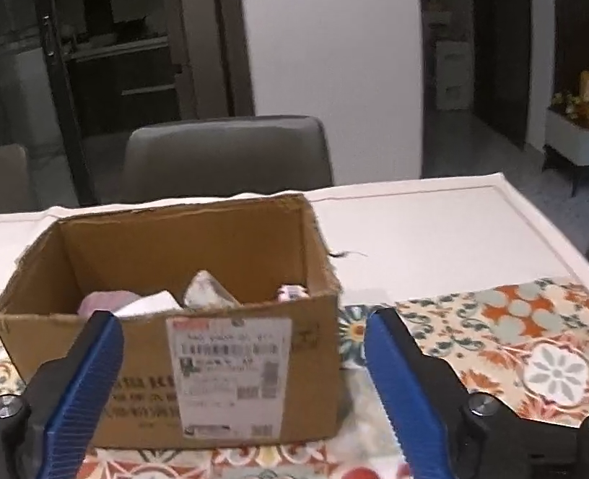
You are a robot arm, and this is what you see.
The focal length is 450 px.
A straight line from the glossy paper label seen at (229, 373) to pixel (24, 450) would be 8 in long.
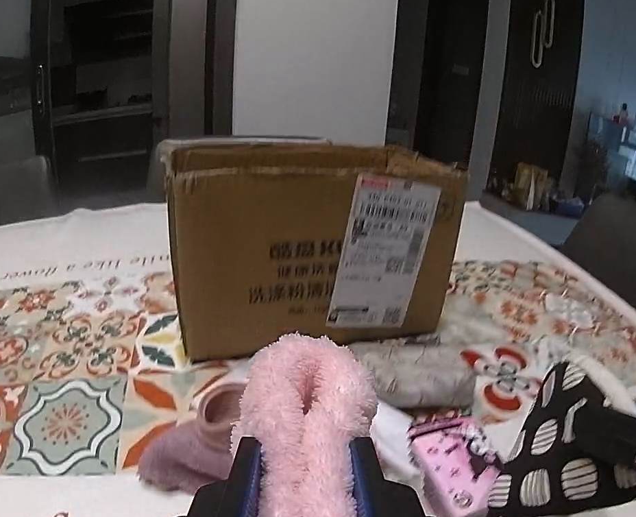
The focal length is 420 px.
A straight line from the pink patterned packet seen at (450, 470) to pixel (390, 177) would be 8 in long.
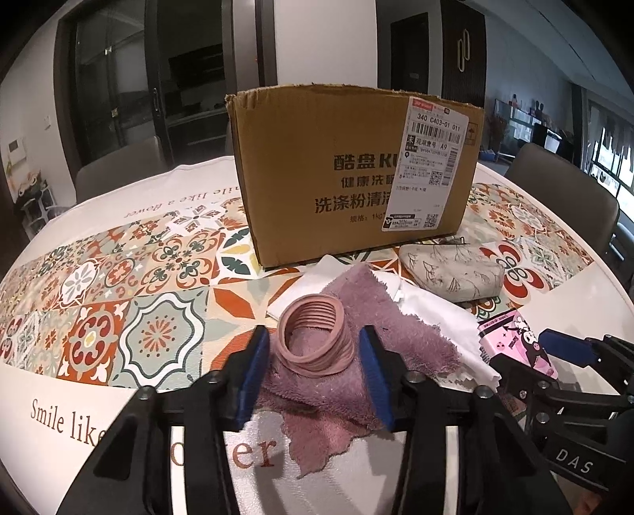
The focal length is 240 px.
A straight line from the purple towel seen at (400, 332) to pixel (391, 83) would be 149 in long.
